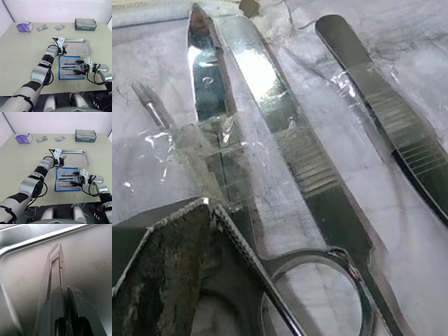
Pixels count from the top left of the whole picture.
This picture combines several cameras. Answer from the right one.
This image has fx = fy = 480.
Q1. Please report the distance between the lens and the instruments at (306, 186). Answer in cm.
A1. 11.7 centimetres or so.

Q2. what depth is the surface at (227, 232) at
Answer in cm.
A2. The surface at (227, 232) sits about 10.8 centimetres away.

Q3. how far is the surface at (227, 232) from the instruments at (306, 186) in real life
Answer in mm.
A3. Around 23 millimetres, point to point.

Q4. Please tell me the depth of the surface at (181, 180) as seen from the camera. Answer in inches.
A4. Roughly 4.8 inches.

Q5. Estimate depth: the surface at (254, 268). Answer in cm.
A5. Around 10.2 centimetres.

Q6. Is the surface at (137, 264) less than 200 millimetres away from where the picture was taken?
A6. Yep

